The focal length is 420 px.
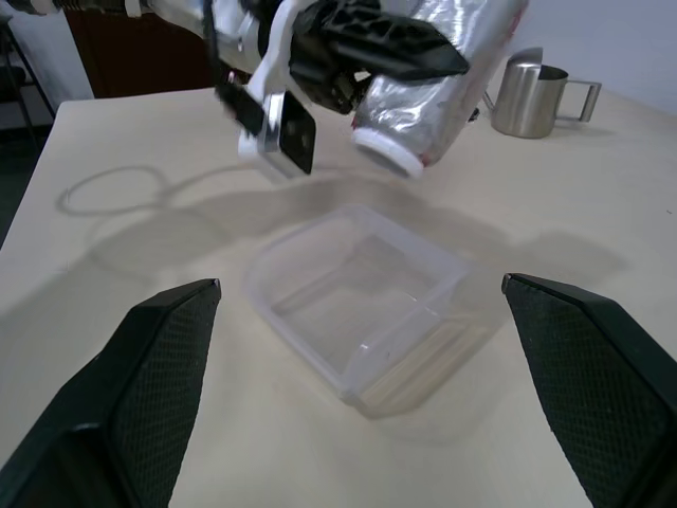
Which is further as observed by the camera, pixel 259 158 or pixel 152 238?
pixel 152 238

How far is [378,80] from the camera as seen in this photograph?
0.203 m

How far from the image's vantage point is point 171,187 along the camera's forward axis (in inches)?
16.09

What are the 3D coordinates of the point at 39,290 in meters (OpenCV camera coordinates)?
(-0.208, 0.029, 0.297)

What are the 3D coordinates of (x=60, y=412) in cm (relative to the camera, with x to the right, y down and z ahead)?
(-3.6, 2.2, 5.6)

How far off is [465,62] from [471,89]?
14mm

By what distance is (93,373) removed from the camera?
61mm

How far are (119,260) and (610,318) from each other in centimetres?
32.9

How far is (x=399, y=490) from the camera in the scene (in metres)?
0.193

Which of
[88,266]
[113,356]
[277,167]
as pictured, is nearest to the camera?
[113,356]

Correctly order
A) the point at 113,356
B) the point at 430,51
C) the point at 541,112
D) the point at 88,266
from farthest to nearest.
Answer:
the point at 541,112 → the point at 88,266 → the point at 430,51 → the point at 113,356

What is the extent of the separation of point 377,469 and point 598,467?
153 mm

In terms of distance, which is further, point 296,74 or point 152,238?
point 152,238

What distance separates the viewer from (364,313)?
279 millimetres

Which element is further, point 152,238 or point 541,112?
point 541,112

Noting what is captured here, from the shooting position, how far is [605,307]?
7.4 cm

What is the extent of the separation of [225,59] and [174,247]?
0.495 feet

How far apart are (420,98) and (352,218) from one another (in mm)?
162

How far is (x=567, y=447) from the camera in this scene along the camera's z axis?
0.250ft

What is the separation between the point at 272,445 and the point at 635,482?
0.179 meters

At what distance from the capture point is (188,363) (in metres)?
0.081

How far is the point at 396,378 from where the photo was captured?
241 millimetres

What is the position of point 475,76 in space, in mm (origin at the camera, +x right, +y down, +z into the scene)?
(68, -81, 193)
